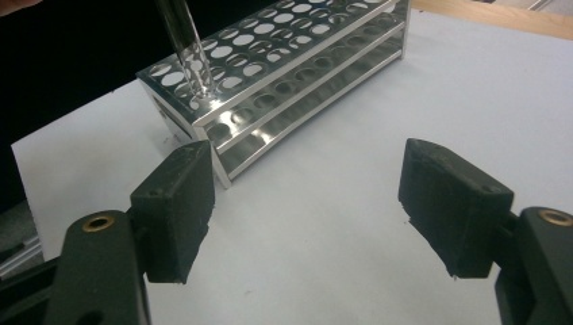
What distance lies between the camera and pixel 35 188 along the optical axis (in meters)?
0.277

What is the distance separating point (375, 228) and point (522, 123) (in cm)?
15.7

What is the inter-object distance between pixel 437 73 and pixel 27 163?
434 mm

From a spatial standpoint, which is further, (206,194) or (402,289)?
(402,289)

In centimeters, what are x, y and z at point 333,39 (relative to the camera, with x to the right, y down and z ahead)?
(3.8, -9.9, 23.7)

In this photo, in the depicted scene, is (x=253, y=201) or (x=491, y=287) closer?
(x=491, y=287)

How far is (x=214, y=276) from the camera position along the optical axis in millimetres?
194

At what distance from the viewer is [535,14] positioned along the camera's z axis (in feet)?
1.236

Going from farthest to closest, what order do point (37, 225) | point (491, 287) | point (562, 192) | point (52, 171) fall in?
point (52, 171) → point (37, 225) → point (562, 192) → point (491, 287)

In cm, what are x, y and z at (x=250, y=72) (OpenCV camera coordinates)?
(-2.6, -6.6, 21.8)

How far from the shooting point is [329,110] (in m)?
0.287

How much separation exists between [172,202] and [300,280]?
0.135 m

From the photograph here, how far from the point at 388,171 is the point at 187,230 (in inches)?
7.22

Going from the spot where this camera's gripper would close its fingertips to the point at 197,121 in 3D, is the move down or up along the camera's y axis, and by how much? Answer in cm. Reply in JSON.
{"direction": "up", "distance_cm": 3.3}

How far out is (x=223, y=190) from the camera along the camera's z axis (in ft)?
0.791

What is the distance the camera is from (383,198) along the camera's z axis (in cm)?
21.3

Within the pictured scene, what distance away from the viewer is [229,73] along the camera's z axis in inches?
8.64

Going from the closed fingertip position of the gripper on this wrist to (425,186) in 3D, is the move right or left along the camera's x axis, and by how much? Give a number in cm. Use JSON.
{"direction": "right", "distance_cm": 3.2}

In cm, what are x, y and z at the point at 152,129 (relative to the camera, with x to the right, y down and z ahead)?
(-14.2, -3.5, 31.1)

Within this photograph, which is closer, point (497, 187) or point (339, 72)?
point (497, 187)

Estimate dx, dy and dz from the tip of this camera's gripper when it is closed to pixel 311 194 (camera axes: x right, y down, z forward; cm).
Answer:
(1.1, 1.8, 11.3)

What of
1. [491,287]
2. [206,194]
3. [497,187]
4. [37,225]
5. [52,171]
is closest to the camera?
[497,187]

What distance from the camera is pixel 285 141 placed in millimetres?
267

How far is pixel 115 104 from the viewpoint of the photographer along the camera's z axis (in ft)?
1.163

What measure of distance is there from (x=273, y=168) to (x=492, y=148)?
0.173 meters

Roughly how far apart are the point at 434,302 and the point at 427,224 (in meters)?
0.107

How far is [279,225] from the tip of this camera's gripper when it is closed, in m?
0.108
